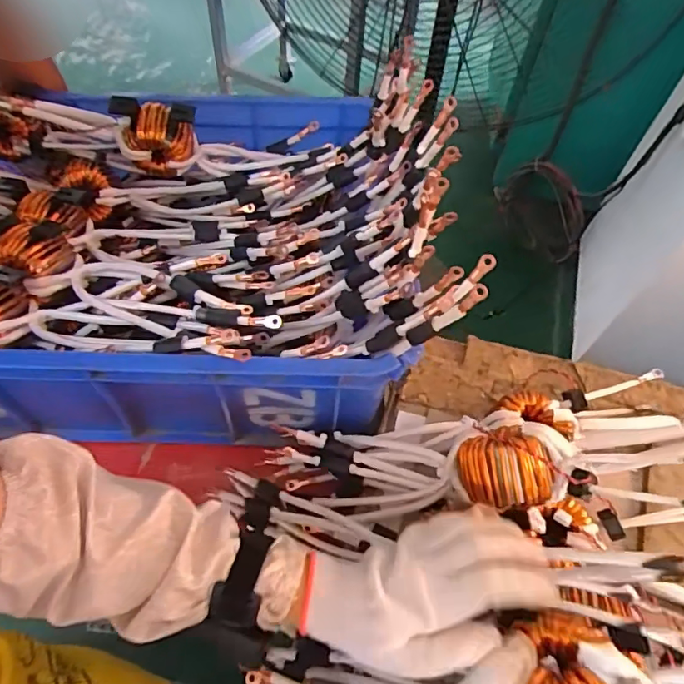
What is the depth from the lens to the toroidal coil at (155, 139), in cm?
66.9
